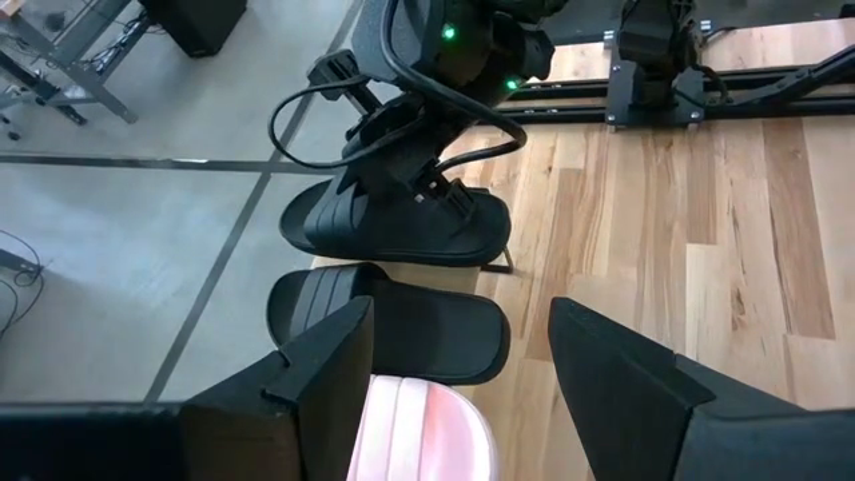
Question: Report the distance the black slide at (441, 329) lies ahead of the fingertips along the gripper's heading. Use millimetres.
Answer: 240 millimetres.

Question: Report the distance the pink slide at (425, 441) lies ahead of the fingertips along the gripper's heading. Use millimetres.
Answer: 156 millimetres.

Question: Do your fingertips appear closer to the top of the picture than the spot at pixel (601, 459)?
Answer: Yes.

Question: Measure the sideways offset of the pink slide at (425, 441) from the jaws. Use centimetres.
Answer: Left by 1.4 centimetres.

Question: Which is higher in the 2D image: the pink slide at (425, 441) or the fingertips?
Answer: The fingertips.

